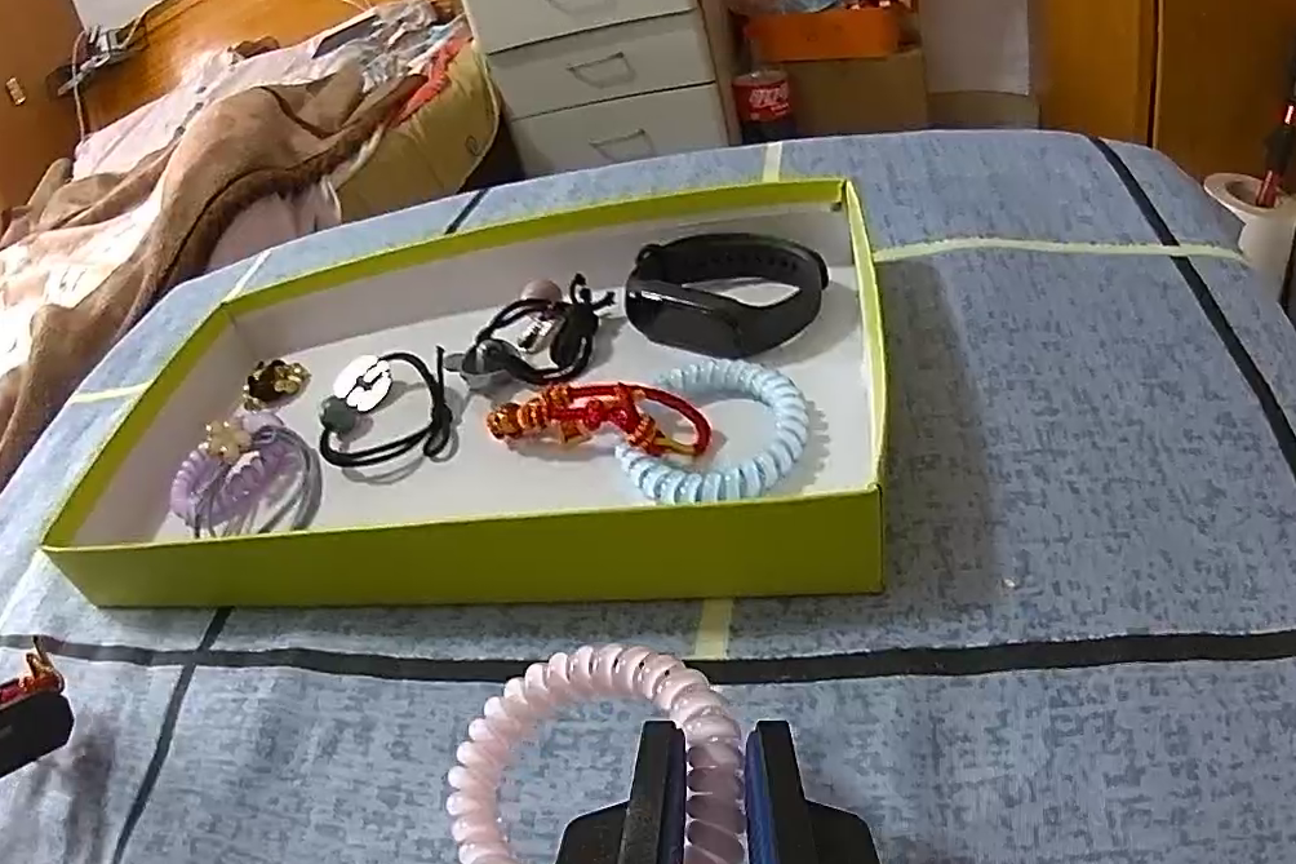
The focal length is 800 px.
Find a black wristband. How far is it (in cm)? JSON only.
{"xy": [695, 319], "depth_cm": 23.2}
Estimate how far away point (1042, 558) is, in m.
0.170
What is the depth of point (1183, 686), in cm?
14.1
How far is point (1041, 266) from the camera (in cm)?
24.4
